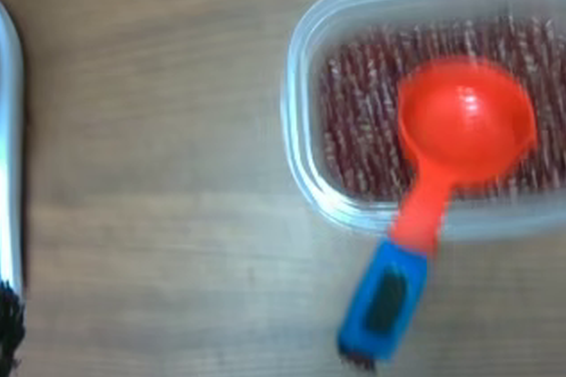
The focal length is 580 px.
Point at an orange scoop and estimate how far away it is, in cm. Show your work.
Pixel: (465, 102)
Edge pixels: (405, 153), (519, 160)
Size in the image = √((519 - 405)² + (160 - 153)²) = 114 px
Real size ≈ 5.5 cm
Distance = focal length × real size / size in the image = 580 × 5.5 / 114 = 28.0 cm
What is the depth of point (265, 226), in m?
0.338
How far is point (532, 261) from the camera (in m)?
0.314
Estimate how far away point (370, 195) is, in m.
0.297
